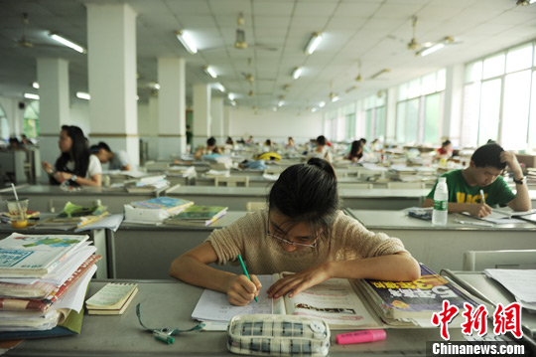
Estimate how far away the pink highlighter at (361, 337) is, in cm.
97.9
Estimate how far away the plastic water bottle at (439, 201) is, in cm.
228.9
